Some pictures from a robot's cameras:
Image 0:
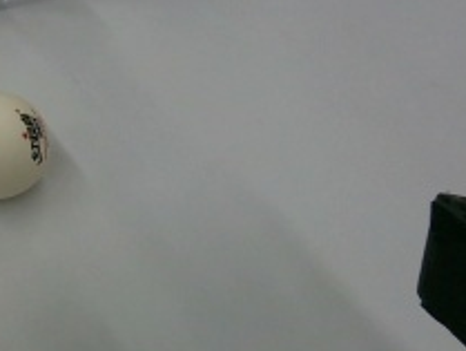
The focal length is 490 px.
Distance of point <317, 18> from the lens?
291 millimetres
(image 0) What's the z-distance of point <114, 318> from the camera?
166 millimetres
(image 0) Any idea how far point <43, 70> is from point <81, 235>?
91 millimetres
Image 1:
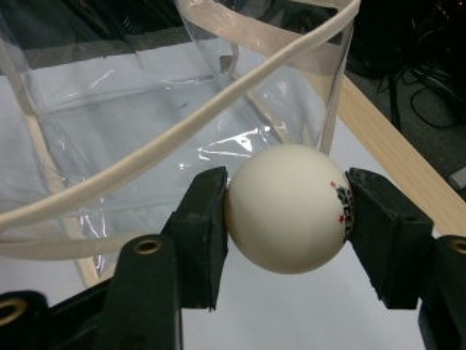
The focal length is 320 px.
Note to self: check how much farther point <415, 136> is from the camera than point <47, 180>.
1023 millimetres
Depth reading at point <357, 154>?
388 millimetres
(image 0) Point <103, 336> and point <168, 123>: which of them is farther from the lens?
point <168, 123>
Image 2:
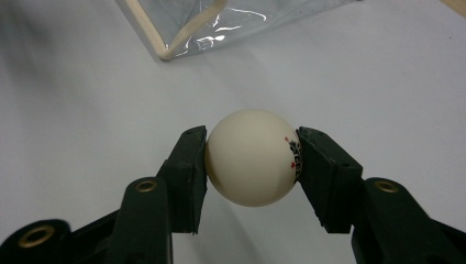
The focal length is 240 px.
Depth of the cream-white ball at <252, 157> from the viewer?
70 millimetres
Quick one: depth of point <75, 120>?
169 millimetres
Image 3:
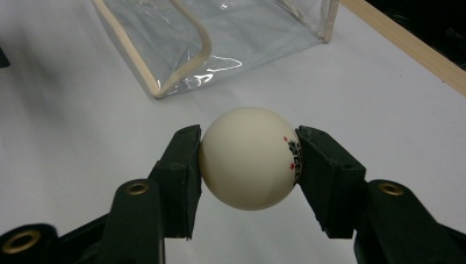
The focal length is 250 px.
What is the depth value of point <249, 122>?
75 millimetres
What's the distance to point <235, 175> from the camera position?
69 millimetres
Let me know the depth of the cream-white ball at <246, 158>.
68 millimetres
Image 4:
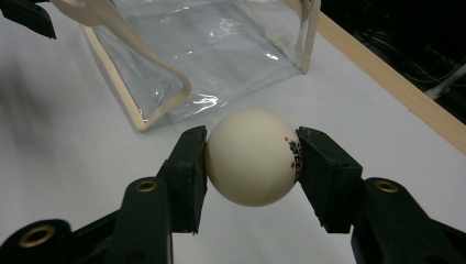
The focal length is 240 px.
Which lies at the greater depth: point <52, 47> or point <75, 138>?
point <52, 47>
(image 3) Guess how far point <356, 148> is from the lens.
252 millimetres
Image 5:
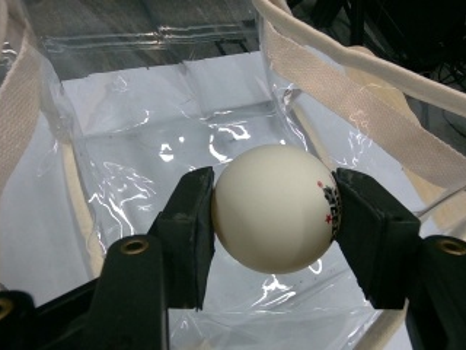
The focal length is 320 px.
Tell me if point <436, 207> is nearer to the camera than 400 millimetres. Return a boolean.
true
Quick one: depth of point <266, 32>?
206 millimetres
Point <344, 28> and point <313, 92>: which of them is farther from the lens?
point <344, 28>
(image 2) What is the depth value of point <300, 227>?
150 millimetres
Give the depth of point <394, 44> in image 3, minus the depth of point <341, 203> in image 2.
295 millimetres
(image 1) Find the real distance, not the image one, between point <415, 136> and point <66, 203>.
1505 millimetres
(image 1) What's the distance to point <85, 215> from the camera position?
299 millimetres
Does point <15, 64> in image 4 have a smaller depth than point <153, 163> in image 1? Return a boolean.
false
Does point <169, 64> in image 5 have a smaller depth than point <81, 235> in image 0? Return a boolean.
false
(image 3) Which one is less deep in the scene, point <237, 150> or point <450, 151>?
point <237, 150>
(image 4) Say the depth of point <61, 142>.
233 millimetres
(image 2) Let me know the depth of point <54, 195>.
144 millimetres
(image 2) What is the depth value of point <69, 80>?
184 millimetres
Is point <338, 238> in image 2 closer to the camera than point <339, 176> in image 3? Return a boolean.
false
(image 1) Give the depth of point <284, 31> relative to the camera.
244 millimetres
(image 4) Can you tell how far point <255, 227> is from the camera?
218 millimetres
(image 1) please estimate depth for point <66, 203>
119 millimetres
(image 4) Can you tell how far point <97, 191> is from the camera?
213 millimetres
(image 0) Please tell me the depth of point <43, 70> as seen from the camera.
221 millimetres
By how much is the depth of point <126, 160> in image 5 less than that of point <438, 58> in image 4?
1199 millimetres
